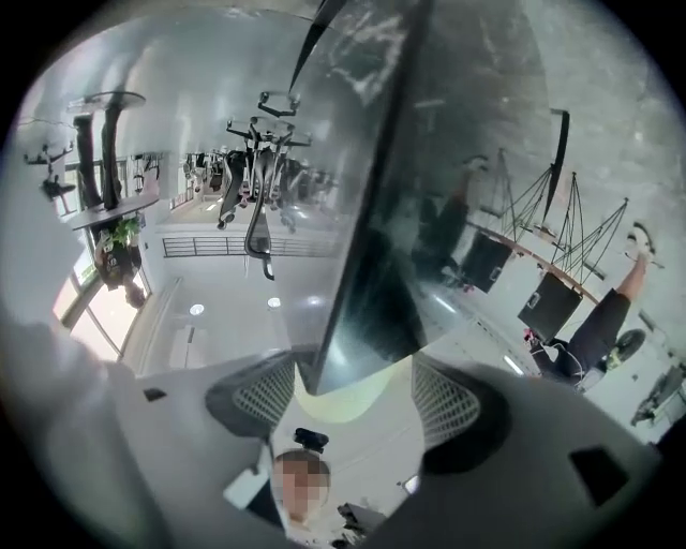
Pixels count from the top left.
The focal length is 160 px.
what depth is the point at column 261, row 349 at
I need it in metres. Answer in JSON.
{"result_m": 4.7}
